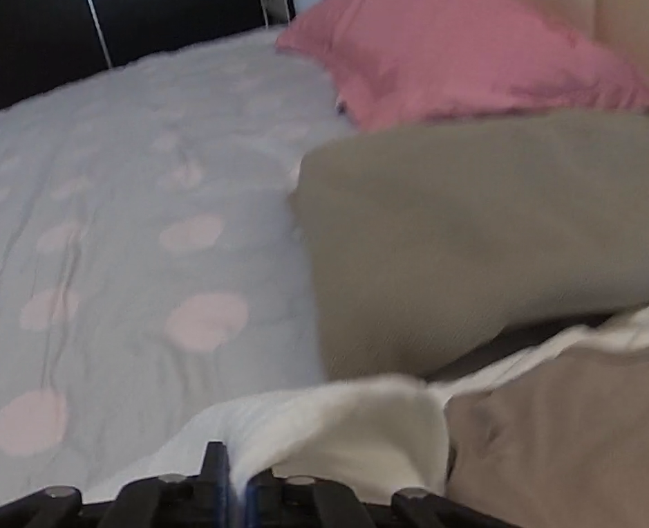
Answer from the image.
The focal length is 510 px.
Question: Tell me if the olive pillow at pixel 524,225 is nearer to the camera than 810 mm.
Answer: Yes.

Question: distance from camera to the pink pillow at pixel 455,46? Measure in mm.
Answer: 699 mm.

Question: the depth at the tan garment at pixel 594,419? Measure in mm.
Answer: 255 mm.

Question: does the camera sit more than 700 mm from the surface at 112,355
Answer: No.

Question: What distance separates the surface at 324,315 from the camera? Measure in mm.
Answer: 358 mm.

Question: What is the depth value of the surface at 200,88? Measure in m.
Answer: 1.024 m.

